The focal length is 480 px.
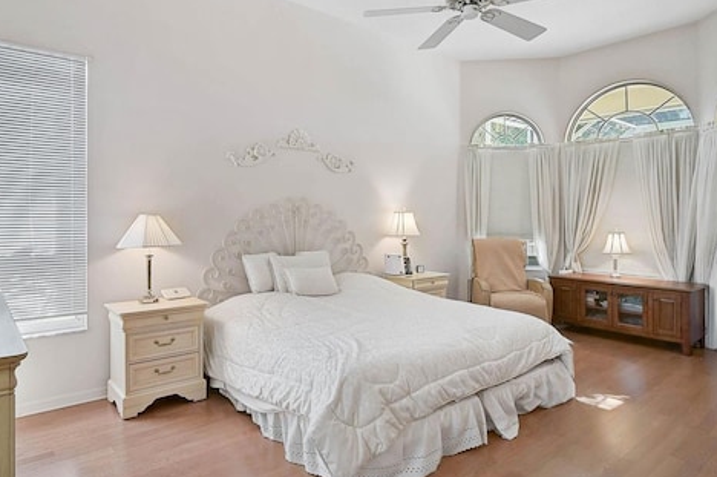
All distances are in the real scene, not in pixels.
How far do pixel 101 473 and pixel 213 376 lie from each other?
108 cm

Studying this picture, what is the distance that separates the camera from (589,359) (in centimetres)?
467

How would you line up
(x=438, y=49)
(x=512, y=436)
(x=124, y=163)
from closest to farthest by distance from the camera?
(x=512, y=436) → (x=124, y=163) → (x=438, y=49)

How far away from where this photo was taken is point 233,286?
410 centimetres

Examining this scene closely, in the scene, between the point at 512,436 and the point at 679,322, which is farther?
the point at 679,322

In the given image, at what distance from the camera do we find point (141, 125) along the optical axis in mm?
3562

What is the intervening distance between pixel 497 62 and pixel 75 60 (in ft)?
16.0

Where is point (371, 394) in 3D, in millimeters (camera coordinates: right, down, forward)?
(59, 774, 2401)

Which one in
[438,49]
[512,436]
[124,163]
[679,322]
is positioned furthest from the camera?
[438,49]

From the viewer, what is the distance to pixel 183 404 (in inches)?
133

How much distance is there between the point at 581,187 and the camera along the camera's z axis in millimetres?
5905

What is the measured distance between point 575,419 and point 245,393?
217cm

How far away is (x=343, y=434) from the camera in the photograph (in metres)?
2.34

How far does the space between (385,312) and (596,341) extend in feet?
10.1

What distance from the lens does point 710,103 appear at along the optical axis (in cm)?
495

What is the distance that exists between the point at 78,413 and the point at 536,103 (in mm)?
5915

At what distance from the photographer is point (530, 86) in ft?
20.2

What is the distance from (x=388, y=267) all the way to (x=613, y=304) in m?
2.45

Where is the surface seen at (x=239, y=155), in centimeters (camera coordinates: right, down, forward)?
(-105, -73, 413)

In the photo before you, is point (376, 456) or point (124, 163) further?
point (124, 163)

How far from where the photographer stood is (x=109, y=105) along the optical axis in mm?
3401

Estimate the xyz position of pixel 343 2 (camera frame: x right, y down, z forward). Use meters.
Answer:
(-0.14, -2.22, 4.41)
